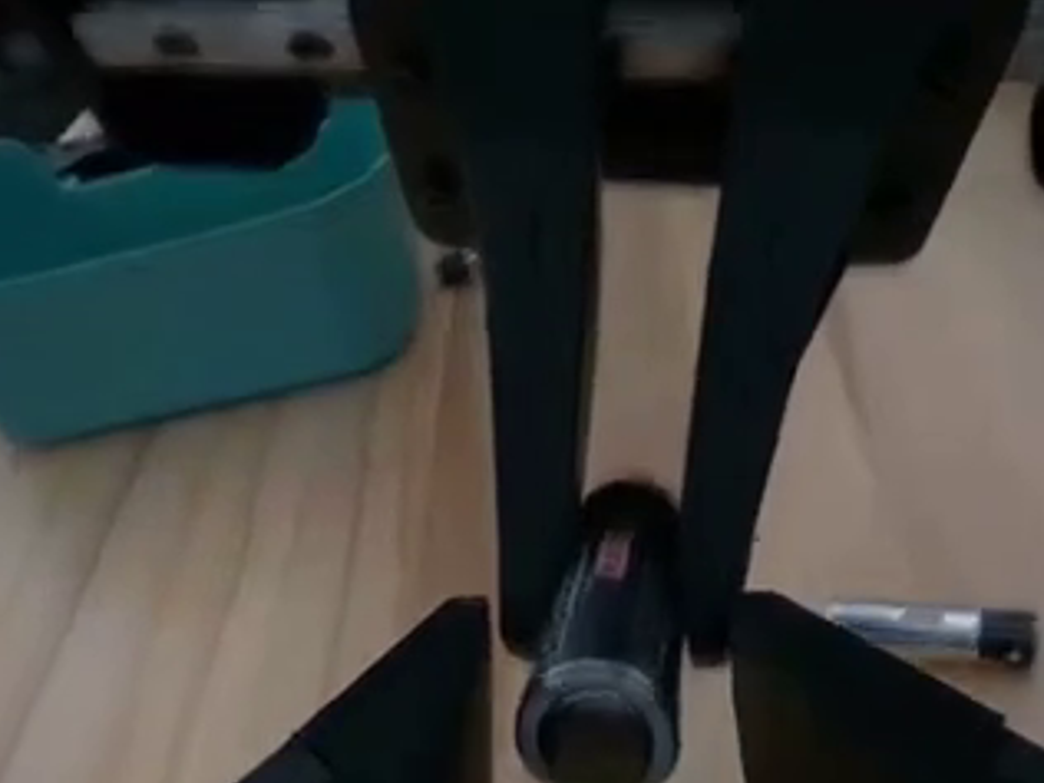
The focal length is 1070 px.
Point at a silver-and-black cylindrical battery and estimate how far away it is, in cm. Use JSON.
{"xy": [602, 692], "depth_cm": 9.0}
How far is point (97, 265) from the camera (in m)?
0.347
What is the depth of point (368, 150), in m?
0.450
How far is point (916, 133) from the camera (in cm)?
12.8
